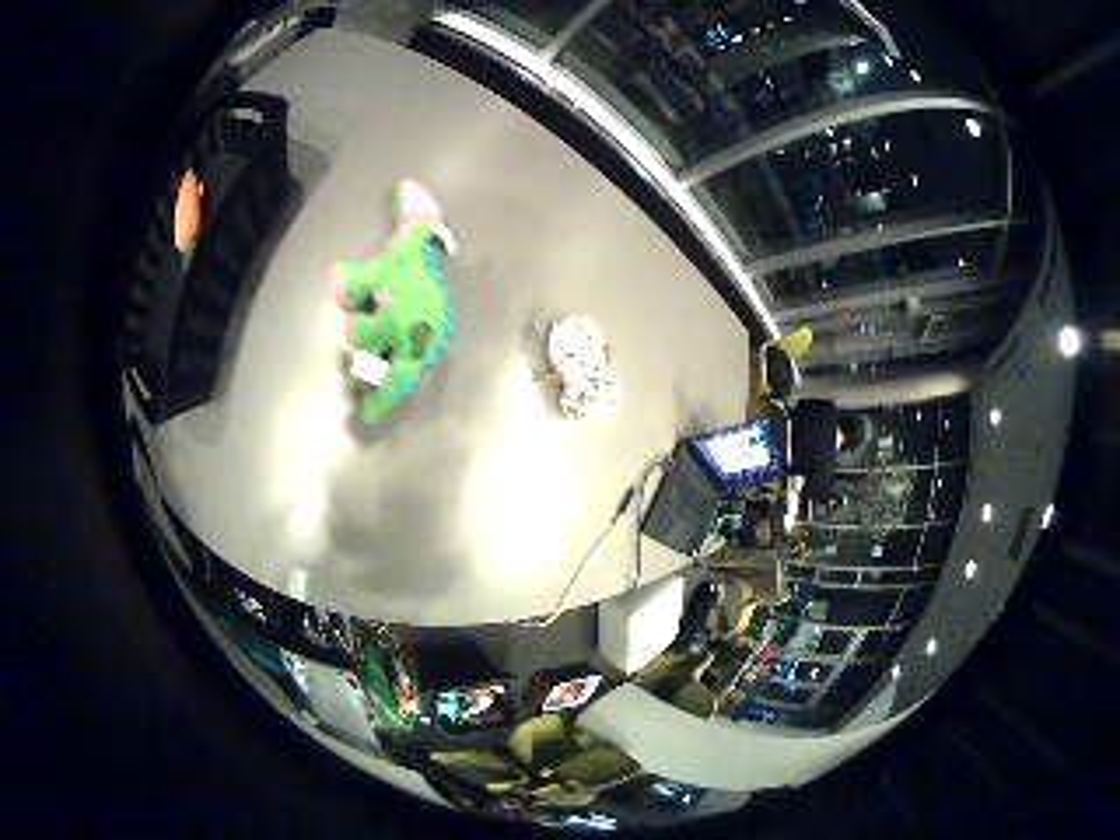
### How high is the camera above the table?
approximately 37.3 cm

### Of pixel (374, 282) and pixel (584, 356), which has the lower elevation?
pixel (374, 282)

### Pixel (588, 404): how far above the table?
approximately 7.0 cm

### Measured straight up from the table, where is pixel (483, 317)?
approximately 0.0 cm

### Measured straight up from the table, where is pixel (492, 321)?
approximately 0.0 cm

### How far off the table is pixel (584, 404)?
approximately 6.2 cm

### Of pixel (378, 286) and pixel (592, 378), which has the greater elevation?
pixel (592, 378)

